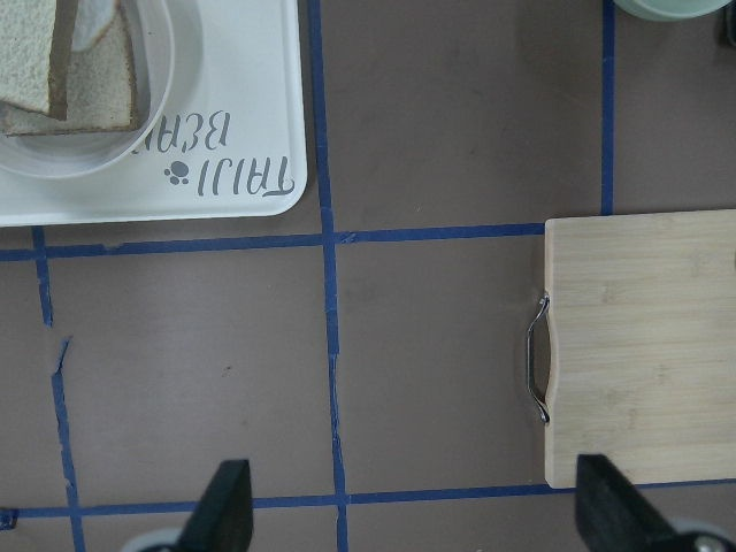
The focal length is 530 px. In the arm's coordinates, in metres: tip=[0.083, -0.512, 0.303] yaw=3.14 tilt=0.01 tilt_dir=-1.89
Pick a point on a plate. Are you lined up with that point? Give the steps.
Plate: at (73, 155)
Going straight down, the gripper lands at: (384, 314)
Gap right in the picture ~ -0.257 m
Gap up in the picture ~ 0.139 m
Picture right, in the arm's axes = (cos(yaw), sin(yaw)) = (cos(3.14), sin(3.14)) = (-1.000, 0.002)
Picture up, in the arm's axes = (-sin(yaw), cos(yaw)) = (-0.002, -1.000)
Move = gap right * picture right + gap up * picture up = -0.257 * (-1.000, 0.002) + 0.139 * (-0.002, -1.000) = (0.257, -0.140) m
Target = tip + move = (0.083, -0.512) + (0.257, -0.140) = (0.340, -0.652) m
Length of the move = sqrt(0.257**2 + (-0.140)**2) = 0.293 m
Lined up (within 0.02 m)? 0.293 >= 0.02, so no
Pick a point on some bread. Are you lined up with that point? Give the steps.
Bread: at (37, 29)
Going straight down, the gripper lands at: (384, 314)
Gap right in the picture ~ -0.247 m
Gap up in the picture ~ 0.221 m
Picture right, in the arm's axes = (cos(yaw), sin(yaw)) = (cos(3.14), sin(3.14)) = (-1.000, 0.002)
Picture up, in the arm's axes = (-sin(yaw), cos(yaw)) = (-0.002, -1.000)
Move = gap right * picture right + gap up * picture up = -0.247 * (-1.000, 0.002) + 0.221 * (-0.002, -1.000) = (0.247, -0.221) m
Target = tip + move = (0.083, -0.512) + (0.247, -0.221) = (0.330, -0.733) m
Length of the move = sqrt(0.247**2 + (-0.221)**2) = 0.331 m
Lined up (within 0.02 m)? 0.331 >= 0.02, so no
